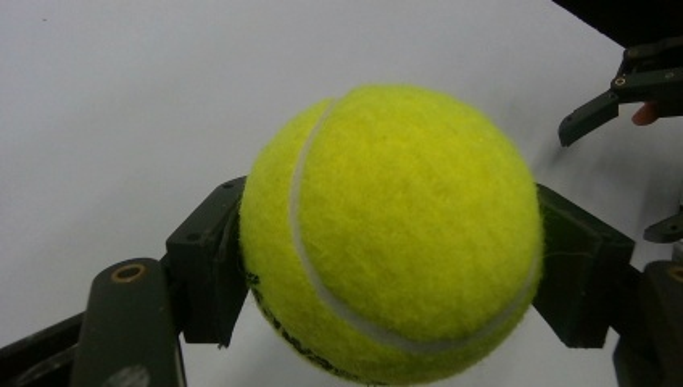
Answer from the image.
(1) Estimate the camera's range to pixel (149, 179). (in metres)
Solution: 0.20 metres, roughly.
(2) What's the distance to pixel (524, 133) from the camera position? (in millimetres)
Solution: Pixel (524, 133) sits about 282 millimetres away.
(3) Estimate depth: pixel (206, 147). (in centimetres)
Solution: 21 centimetres from the camera.
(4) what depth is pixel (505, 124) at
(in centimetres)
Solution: Its depth is about 28 centimetres.
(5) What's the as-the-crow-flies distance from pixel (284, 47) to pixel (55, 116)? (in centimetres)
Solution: approx 15 centimetres
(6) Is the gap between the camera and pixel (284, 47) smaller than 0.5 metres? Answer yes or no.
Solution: yes
